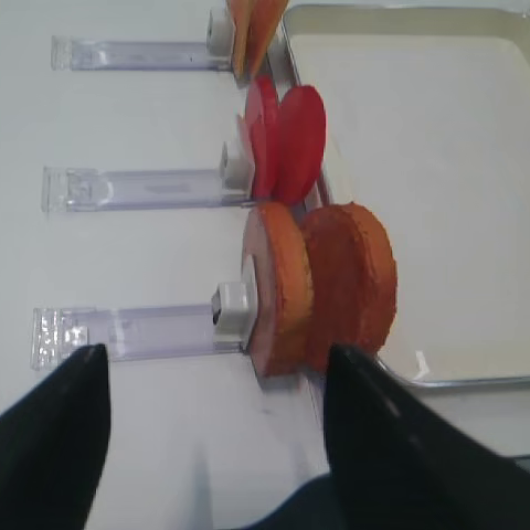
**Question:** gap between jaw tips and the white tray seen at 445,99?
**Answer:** 43.7 centimetres

